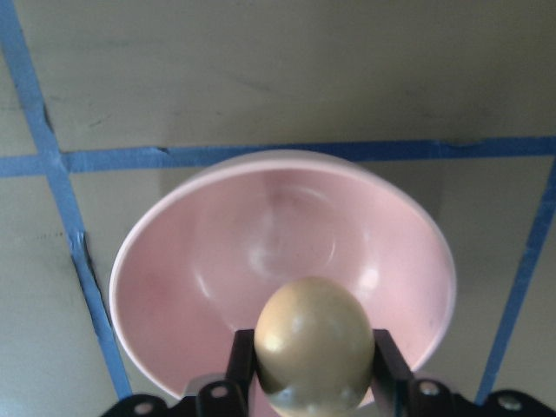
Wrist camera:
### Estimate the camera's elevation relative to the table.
It's 17.3 cm up.

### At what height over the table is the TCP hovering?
The drop is 6.1 cm.

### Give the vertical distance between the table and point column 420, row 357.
Its height is 5.4 cm.

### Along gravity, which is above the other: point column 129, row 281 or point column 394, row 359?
It's point column 394, row 359.

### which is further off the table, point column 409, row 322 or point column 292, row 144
It's point column 409, row 322.

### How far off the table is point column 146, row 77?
It's 0.0 cm up.

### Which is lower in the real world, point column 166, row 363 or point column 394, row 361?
Point column 166, row 363 is lower.

